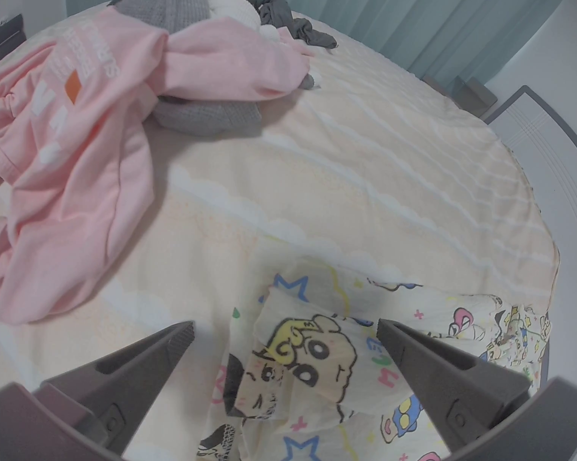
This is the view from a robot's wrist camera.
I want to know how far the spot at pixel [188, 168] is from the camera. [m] 0.118m
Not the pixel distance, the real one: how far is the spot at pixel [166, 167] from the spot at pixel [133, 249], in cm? 5.7cm
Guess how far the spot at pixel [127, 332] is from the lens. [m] 0.074m
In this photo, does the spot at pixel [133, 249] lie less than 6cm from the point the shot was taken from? No
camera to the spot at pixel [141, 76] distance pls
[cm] 6.3cm
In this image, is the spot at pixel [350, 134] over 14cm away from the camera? Yes
